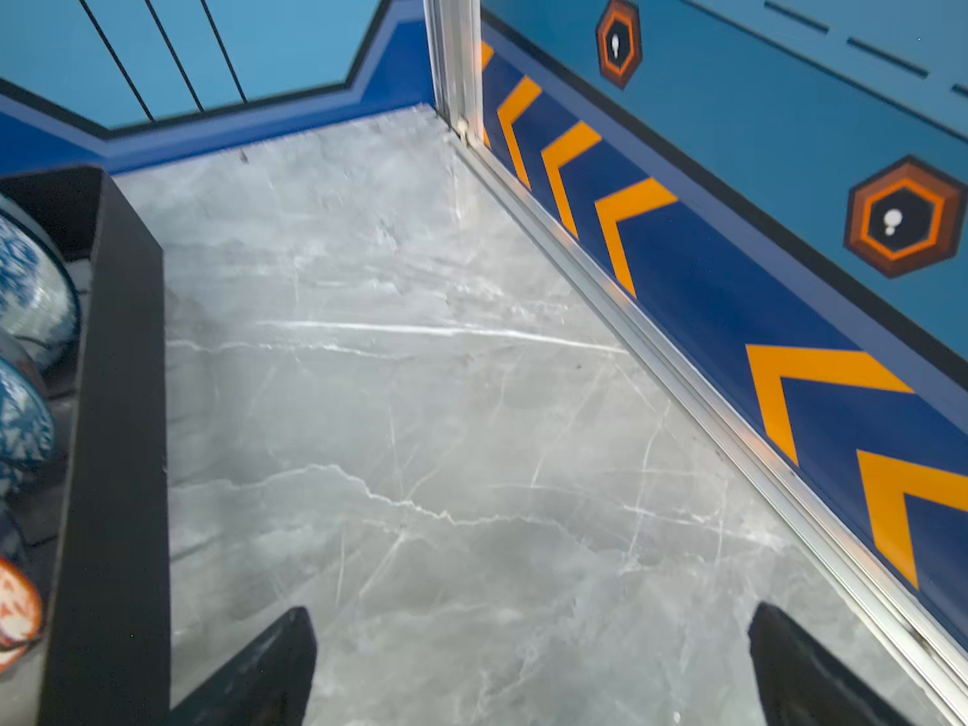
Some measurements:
<question>how far left right up down to get on the bowl at pixel column 23, row 274</question>
<answer>left: 260 mm / up: 31 mm</answer>
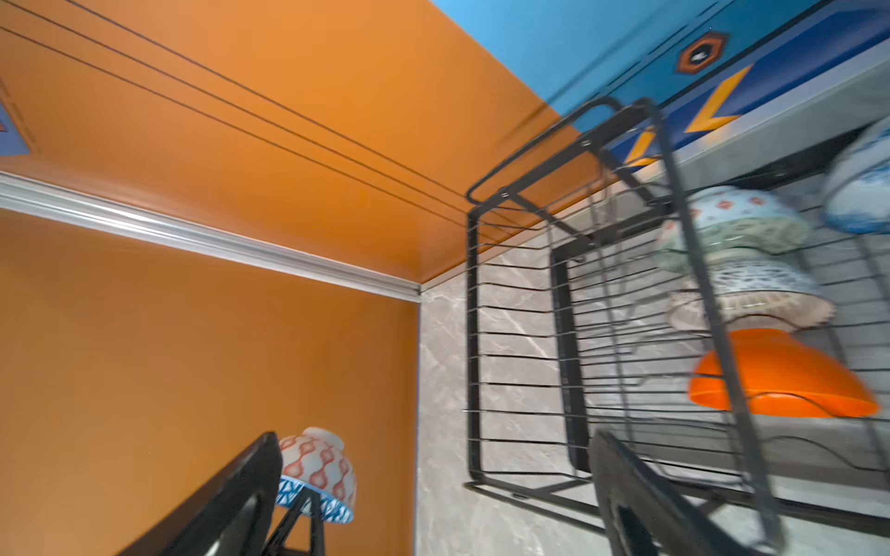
<question>how far left right up down to get on the bowl at pixel column 737, row 217</question>
<answer>right: 270 mm / up: 3 mm</answer>
